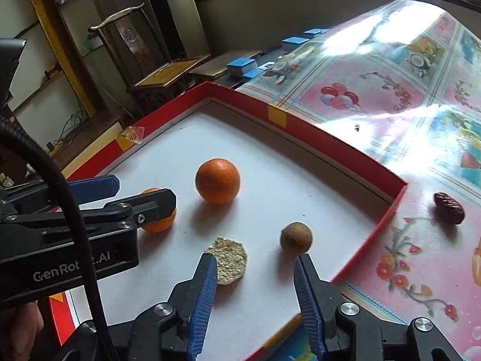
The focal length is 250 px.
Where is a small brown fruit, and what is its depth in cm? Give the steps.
Position in the image: (295, 240)
Edges: (293, 253), (299, 222)
Apparent span = √((299 − 293)² + (253 − 222)²) = 32 px
True span ≈ 2.0 cm
Distance = focal length × true span ÷ apparent span = 250 × 2.0 ÷ 32 = 15.6 cm
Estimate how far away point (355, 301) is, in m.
0.140
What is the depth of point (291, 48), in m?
0.363
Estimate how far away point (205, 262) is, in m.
0.109
